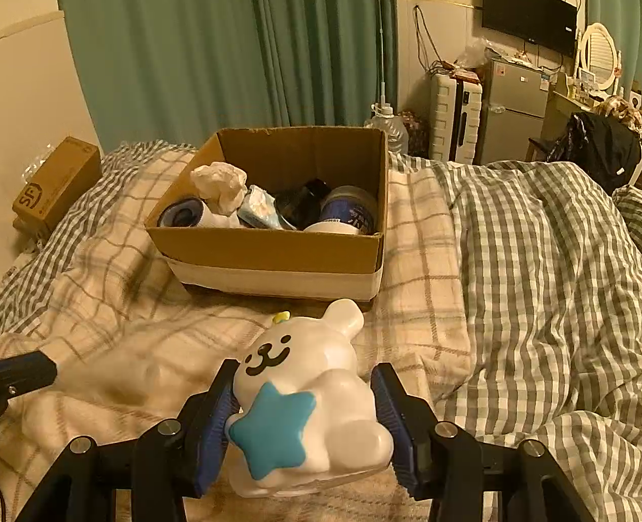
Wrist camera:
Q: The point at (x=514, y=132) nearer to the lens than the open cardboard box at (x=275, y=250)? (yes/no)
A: no
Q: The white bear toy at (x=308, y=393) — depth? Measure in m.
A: It's roughly 0.078 meters from the lens.
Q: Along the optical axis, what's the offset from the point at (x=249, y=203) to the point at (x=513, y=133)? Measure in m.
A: The point at (x=513, y=133) sits 1.195 meters further back.
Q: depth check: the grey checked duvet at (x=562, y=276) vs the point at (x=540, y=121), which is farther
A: It's the point at (x=540, y=121).
